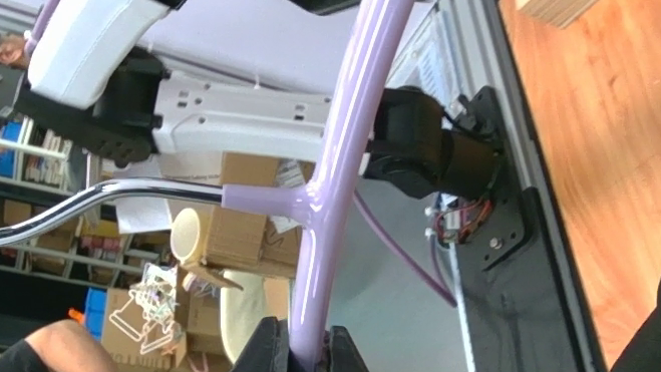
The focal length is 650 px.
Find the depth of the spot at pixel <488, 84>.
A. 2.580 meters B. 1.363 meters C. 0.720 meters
C

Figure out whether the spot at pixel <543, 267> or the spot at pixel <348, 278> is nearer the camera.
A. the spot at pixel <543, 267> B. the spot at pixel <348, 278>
A

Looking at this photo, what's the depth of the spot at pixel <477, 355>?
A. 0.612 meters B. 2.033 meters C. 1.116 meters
A

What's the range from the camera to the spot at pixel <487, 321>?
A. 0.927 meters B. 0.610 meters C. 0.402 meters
B

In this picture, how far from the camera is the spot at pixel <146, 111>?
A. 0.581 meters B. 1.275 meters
A

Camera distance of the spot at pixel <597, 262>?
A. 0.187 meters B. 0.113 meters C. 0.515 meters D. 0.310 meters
C

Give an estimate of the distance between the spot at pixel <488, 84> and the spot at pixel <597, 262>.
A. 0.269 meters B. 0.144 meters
A

